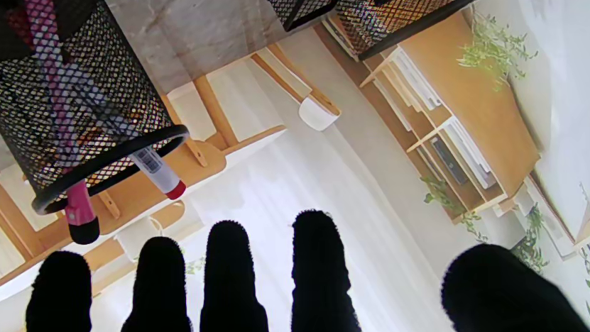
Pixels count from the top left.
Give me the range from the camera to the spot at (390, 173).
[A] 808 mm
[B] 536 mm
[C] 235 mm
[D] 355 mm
[B] 536 mm
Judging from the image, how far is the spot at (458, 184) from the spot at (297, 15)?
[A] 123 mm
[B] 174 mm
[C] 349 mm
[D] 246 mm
[C] 349 mm
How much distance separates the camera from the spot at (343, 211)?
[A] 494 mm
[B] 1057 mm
[A] 494 mm
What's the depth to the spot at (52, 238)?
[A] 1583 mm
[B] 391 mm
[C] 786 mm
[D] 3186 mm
[B] 391 mm
